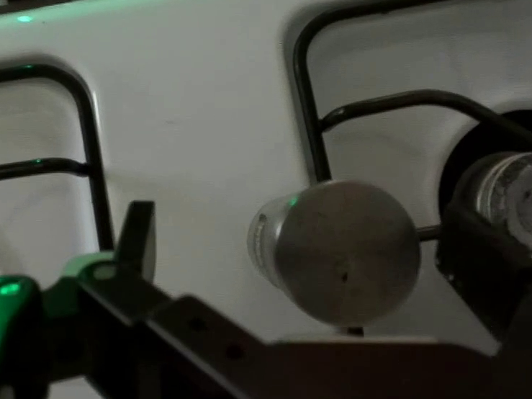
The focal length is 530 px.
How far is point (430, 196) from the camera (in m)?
0.274
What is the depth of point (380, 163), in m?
0.275
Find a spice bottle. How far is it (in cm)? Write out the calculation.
Location: (345, 253)
Edges: (292, 300), (388, 193)
Span in pixels = sqrt((388 - 292)^2 + (300 - 193)^2) = 144 px
Physical span ≈ 4.3 cm
Depth = focal length * physical span / span in pixels = 530 * 4.3 / 144 = 15.8 cm
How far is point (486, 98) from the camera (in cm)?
27.7
